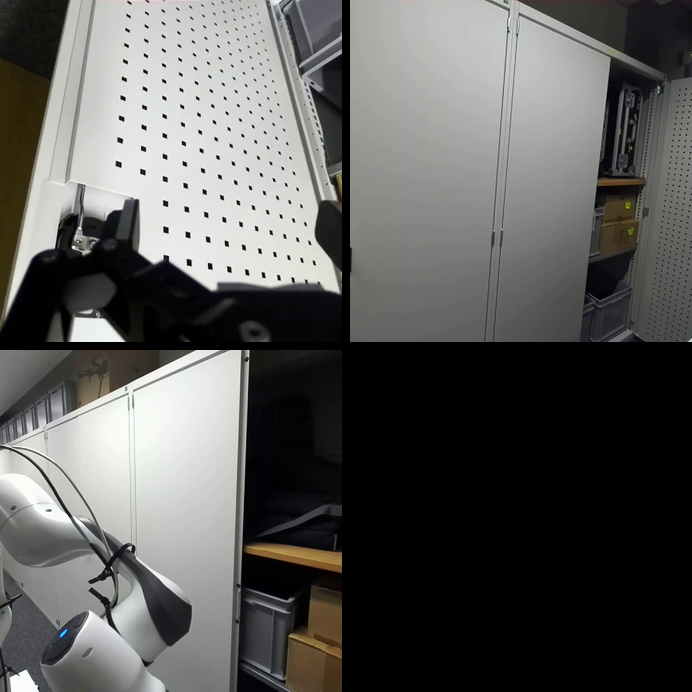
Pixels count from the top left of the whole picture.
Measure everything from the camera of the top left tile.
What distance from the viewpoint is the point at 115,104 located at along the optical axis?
46.2 cm

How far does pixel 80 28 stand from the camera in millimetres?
499

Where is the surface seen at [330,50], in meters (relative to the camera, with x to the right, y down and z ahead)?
(0.435, -0.330, 0.902)

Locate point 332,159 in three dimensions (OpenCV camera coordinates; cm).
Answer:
(42.7, -3.1, 87.4)

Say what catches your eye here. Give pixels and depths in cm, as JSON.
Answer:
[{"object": "perforated door", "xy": [196, 142], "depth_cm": 54.1}]

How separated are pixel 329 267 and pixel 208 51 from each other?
0.50 m

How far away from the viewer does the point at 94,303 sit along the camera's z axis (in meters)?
0.11

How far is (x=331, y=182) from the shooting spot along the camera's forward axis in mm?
808

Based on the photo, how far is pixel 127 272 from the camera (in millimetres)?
100

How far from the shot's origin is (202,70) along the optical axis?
0.64m

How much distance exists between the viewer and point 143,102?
502 millimetres

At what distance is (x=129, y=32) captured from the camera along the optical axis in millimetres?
553

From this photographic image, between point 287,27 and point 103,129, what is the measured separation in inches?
35.38

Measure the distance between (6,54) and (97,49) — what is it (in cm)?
108.8

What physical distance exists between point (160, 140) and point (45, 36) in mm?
1059

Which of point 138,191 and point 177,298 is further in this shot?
point 138,191

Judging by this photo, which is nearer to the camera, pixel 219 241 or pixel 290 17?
pixel 219 241

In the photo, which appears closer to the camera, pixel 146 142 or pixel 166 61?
pixel 146 142
